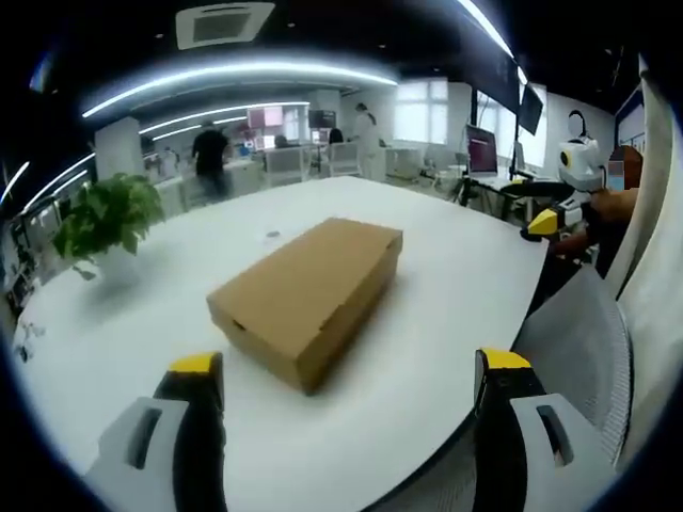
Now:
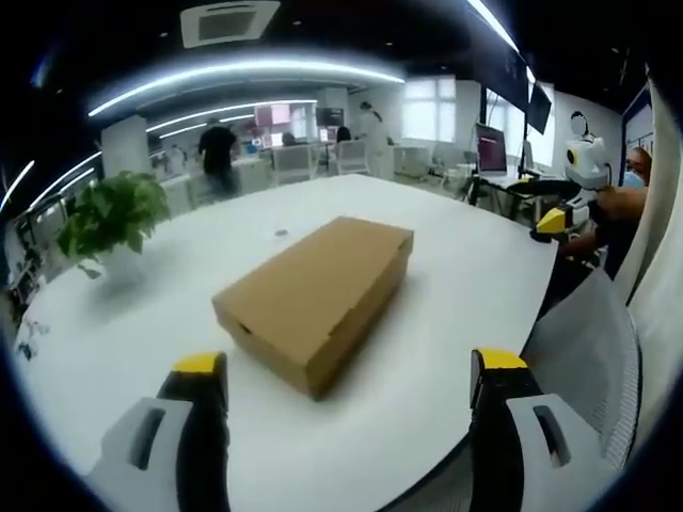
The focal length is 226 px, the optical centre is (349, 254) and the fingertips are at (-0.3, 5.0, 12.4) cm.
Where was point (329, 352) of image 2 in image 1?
[319, 347]
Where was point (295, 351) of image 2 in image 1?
[287, 345]
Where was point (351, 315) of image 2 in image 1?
[341, 311]
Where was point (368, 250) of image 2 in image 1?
[358, 250]
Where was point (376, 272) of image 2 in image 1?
[364, 271]
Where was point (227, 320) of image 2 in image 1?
[222, 318]
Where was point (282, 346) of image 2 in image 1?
[275, 342]
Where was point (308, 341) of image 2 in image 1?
[299, 335]
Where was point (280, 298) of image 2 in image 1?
[272, 295]
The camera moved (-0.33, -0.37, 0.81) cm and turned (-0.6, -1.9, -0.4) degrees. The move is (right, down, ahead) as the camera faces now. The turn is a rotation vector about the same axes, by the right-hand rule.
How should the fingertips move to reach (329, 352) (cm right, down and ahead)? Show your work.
In image 1: (319, 347)
Lens distortion: small
With the camera's turn undone = (319, 347) rotated by (0.6, 1.9, 0.4) degrees = (326, 344)
Disparity in y = 344 - 352 = -8 px, too small to triangulate
Depth by eye ~ 20.8 cm
Right of the camera ~ -2.0 cm
Down from the camera ~ 9.7 cm
From the fingertips = (right, down, depth) - fingertips = (-2.0, 9.7, 20.8) - (-0.3, 5.0, 12.4) = (-1.7, 4.7, 8.4) cm
Would closing now pinch that exact spot? no
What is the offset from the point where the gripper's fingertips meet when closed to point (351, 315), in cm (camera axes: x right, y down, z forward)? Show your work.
In image 1: (341, 311)
Lens distortion: small
With the camera's turn undone = (341, 311) rotated by (0.6, 1.9, 0.4) degrees = (348, 308)
Disparity in y = 308 - 315 = -7 px, too small to triangulate
Depth by eye ~ 23.5 cm
Right of the camera ~ 0.2 cm
Down from the camera ~ 6.5 cm
From the fingertips = (right, down, depth) - fingertips = (0.2, 6.5, 23.5) - (-0.3, 5.0, 12.4) = (0.5, 1.5, 11.1) cm
Would closing now pinch that exact spot? no
